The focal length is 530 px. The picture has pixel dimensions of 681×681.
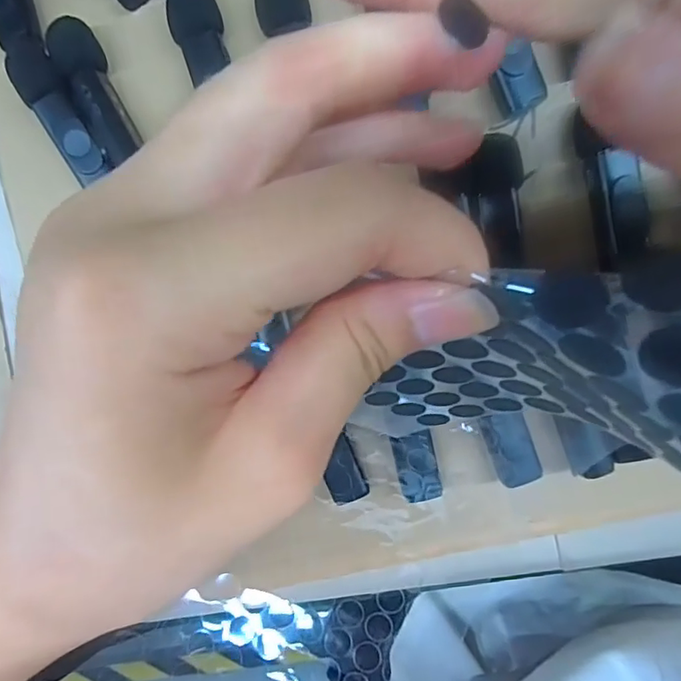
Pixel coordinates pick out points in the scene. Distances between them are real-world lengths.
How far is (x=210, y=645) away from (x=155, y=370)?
17.3cm

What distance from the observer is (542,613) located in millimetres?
334

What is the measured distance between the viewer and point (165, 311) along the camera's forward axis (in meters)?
0.064

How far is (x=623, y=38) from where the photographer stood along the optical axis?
2.90 inches

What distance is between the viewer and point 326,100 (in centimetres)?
8.6

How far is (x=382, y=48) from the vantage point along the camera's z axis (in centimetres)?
8.7

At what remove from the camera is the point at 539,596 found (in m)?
0.348

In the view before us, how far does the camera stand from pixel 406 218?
0.253 feet

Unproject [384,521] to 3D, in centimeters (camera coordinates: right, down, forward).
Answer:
(1.6, 6.8, 19.7)

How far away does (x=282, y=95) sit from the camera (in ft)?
0.267

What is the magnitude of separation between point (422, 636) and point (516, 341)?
301mm

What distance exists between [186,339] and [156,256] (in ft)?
0.036

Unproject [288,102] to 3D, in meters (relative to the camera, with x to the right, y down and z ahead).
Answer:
(-0.008, -0.036, 0.082)

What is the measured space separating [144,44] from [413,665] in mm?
388

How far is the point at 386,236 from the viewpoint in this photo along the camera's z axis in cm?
7.6

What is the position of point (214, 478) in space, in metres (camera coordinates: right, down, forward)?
(-0.018, 0.020, 0.076)
